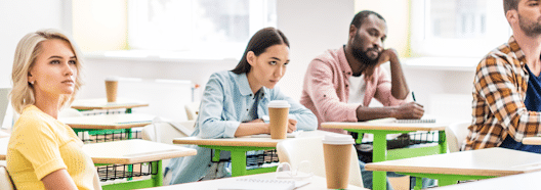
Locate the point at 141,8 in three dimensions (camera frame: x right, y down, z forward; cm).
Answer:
(-131, -88, 721)

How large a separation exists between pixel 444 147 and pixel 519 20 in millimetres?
872

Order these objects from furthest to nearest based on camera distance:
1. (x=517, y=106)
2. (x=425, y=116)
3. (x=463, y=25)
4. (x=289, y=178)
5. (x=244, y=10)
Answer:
(x=244, y=10), (x=463, y=25), (x=425, y=116), (x=517, y=106), (x=289, y=178)

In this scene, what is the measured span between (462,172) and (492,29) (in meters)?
3.46

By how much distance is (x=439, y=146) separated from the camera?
3381mm

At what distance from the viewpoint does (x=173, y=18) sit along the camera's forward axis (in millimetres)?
7002

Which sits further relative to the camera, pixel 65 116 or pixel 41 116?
pixel 65 116

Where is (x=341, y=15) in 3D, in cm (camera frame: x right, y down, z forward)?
(51, -57, 498)

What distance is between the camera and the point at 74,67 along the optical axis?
6.40ft

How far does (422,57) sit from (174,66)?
248 cm

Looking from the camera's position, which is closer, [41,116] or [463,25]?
[41,116]

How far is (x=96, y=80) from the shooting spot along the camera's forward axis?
700 centimetres

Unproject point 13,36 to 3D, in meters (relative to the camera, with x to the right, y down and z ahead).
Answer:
(-2.35, -0.54, 6.52)

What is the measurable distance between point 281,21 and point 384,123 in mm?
2201

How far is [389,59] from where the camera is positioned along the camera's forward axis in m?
3.75

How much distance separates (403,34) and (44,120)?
4.02 m

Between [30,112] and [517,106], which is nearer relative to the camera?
[30,112]

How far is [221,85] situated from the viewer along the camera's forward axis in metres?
3.08

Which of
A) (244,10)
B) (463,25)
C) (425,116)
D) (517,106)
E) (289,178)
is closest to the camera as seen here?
(289,178)

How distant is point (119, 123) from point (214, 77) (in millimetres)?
683

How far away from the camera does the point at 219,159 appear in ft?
9.81

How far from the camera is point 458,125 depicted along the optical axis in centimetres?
297

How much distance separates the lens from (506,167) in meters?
1.88
